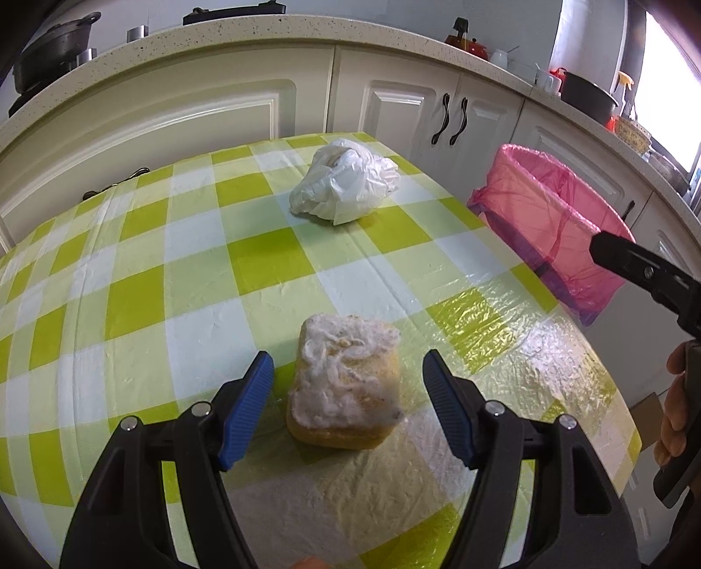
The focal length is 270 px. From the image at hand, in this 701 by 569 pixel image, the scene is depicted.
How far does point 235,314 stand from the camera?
164 millimetres

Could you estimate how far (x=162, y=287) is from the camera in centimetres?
16.8

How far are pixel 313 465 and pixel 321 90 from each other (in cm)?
47.0

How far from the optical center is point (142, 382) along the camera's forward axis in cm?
12.2

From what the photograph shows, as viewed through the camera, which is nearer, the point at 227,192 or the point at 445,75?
the point at 227,192

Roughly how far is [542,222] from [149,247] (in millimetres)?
376

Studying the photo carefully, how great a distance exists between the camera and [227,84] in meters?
0.273

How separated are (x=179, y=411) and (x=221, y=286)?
91 mm

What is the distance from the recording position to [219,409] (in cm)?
7.5

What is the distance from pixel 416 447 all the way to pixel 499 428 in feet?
0.248

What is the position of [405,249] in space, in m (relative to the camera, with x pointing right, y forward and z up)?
(0.047, 0.222, 0.032)

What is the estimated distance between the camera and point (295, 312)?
0.171m

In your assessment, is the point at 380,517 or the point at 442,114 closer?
the point at 380,517

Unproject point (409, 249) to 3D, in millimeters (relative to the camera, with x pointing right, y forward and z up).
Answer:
(51, 223, 33)

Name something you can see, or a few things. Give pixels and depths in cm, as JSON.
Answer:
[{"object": "green-checked table", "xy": [175, 280], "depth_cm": 17.4}, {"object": "crumpled white plastic bag", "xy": [344, 188], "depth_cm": 18.5}]

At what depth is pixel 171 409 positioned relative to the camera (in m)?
0.117

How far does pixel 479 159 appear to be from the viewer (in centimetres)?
65.2

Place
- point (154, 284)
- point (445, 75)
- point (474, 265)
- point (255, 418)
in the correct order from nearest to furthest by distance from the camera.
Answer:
point (255, 418) → point (154, 284) → point (474, 265) → point (445, 75)
